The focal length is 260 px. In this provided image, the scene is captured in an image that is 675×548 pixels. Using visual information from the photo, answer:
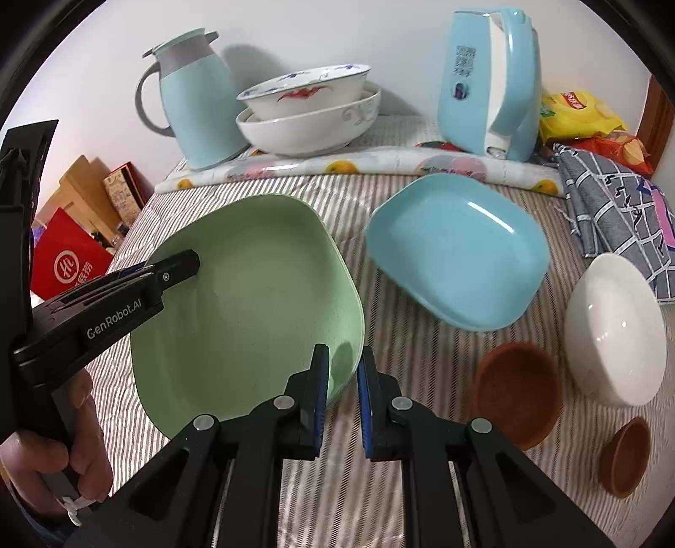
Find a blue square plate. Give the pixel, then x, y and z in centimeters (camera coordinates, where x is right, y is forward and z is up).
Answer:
(458, 249), at (10.1, 21.0, 3.3)

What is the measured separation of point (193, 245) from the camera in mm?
162

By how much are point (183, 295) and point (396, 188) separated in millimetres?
231

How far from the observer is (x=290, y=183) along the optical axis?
0.970 feet

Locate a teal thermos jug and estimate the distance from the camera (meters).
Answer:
(194, 101), 0.258 meters

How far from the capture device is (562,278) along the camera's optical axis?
7.22 inches

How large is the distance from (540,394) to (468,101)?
306 millimetres

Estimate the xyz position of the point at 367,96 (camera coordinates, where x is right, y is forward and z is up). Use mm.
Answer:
(33, 277, 254)

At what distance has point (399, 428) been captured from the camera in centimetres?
7.0

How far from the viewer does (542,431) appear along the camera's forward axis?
10.9cm

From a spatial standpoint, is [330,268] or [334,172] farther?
[334,172]

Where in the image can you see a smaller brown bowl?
[627,455]

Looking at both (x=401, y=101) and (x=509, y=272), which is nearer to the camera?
(x=509, y=272)

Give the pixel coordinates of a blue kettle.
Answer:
(490, 80)

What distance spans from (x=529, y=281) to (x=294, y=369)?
188 mm

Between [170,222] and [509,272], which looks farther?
[170,222]

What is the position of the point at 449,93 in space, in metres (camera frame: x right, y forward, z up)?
(0.133, 0.237, 0.242)

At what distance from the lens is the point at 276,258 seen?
17.0 centimetres

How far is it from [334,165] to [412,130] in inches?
6.36

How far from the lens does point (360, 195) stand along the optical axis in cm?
26.7

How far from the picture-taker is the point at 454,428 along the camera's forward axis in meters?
0.066

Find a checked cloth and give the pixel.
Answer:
[612, 198]

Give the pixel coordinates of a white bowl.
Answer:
(616, 329)
